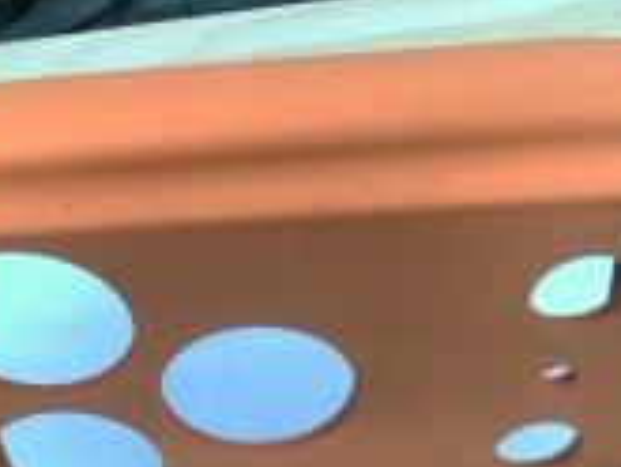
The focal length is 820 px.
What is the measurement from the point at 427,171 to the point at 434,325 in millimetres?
15

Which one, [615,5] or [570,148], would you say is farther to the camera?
[615,5]

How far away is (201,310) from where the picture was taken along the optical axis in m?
0.066

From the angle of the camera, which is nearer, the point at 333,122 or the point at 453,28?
the point at 333,122

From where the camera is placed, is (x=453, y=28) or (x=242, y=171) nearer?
(x=242, y=171)

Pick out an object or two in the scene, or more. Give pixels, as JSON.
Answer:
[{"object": "orange silicone phone case", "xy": [314, 329]}]

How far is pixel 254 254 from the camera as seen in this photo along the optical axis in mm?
62

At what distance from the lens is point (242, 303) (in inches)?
2.58

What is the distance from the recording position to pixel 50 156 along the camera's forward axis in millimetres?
58

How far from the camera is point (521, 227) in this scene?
0.063m

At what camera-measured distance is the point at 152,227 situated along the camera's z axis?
0.195 feet

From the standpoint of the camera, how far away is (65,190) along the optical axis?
0.192 feet

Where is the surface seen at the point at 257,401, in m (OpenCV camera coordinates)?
(-0.014, 0.042, 0.207)

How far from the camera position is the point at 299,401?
0.207 meters

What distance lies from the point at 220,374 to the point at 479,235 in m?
0.157

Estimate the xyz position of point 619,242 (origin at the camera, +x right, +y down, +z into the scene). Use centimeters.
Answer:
(2.3, 0.1, 6.5)
